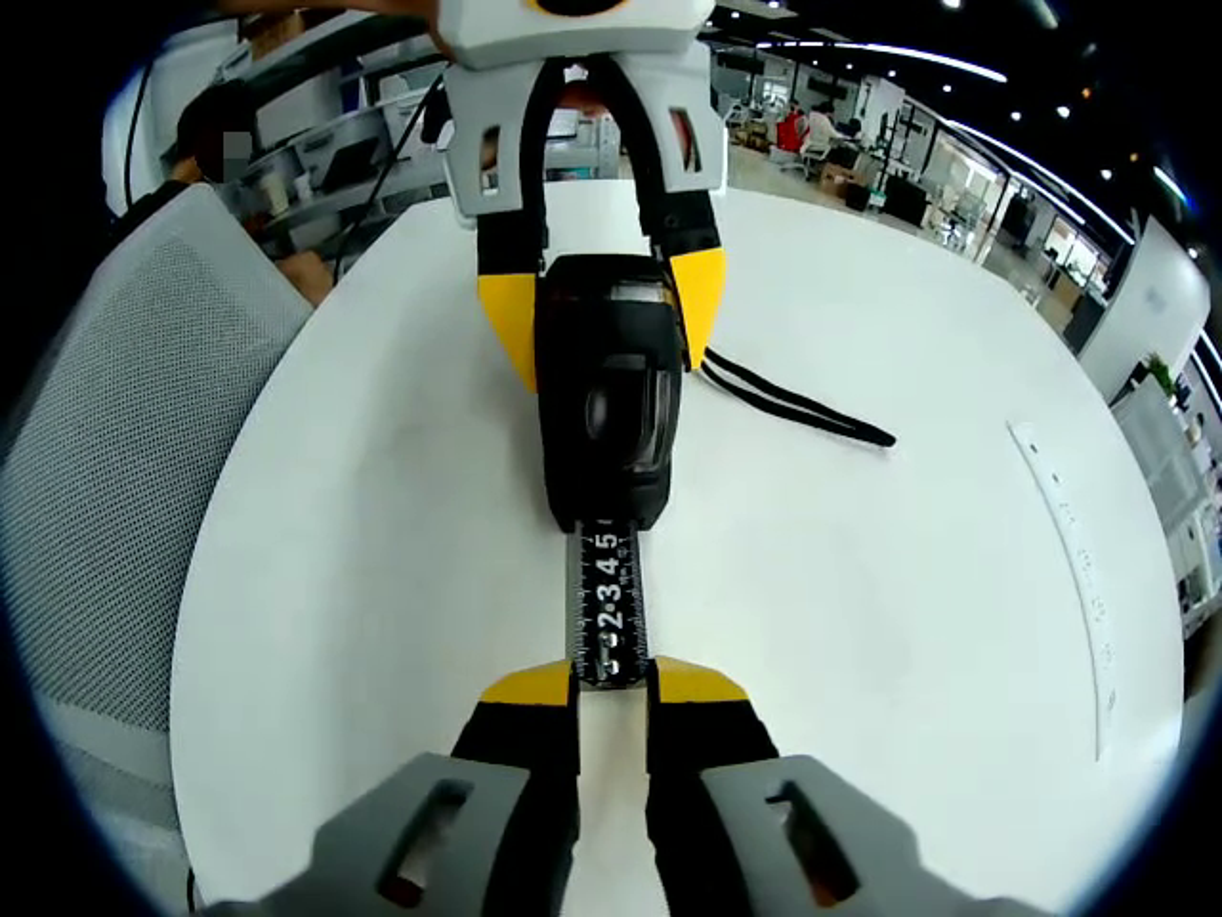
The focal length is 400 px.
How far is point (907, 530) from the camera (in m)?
0.159
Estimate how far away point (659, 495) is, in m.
0.135
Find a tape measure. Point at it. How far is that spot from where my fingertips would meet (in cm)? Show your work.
Where the fingertips would meet: pixel (629, 659), depth: about 12.5 cm
Tape measure: pixel (608, 654), depth: about 11.9 cm
Ahead = object depth - fingertip depth = 11.9 - 12.5 = -0.6 cm
Right of the fingertips: about -0.7 cm
Down from the fingertips: about -0.5 cm
Straight-line distance = sqrt(ahead^2 + right^2 + down^2) = sqrt((-0.6)^2 + (-0.7)^2 + (-0.5)^2) = 1.0 cm
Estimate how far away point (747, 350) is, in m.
0.223
